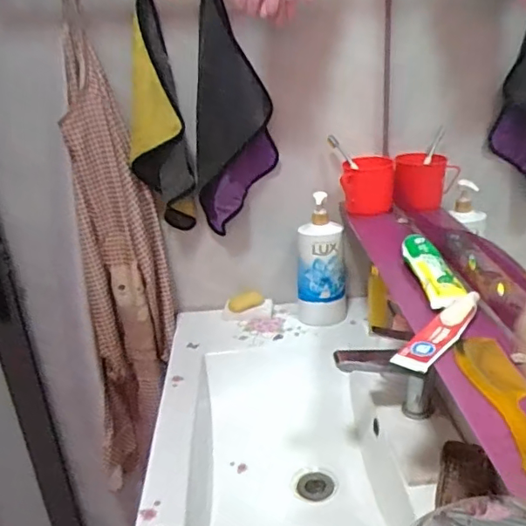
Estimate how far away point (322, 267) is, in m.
1.067
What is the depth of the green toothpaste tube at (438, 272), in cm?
74.6
